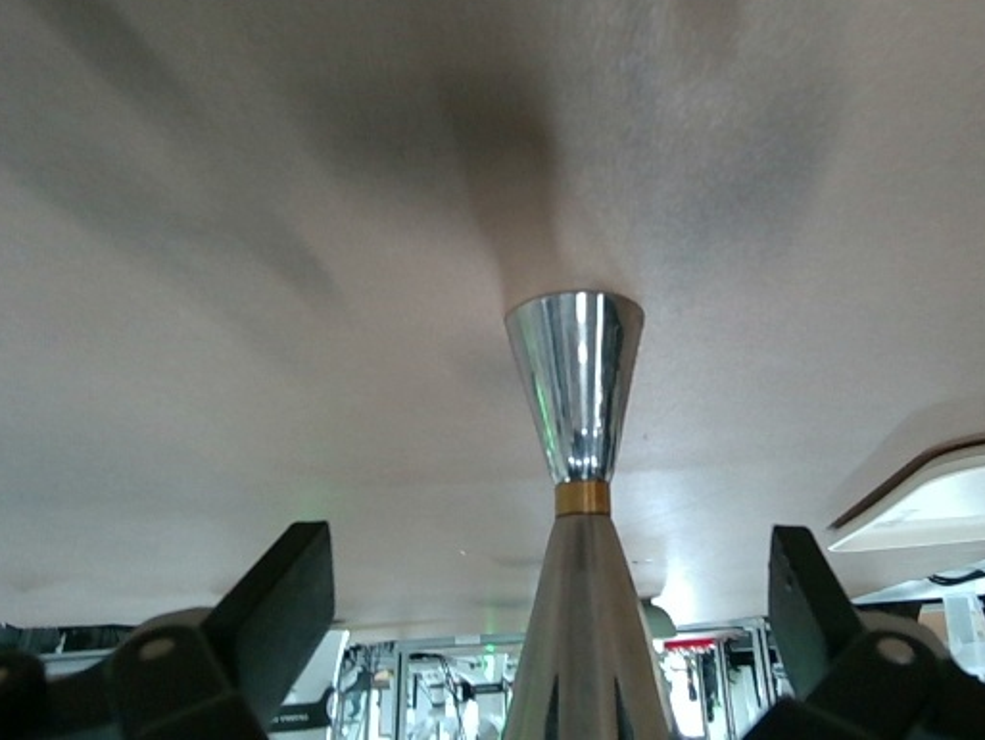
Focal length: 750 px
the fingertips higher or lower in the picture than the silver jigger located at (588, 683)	higher
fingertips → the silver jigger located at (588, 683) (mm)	24
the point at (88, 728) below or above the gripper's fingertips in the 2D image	below
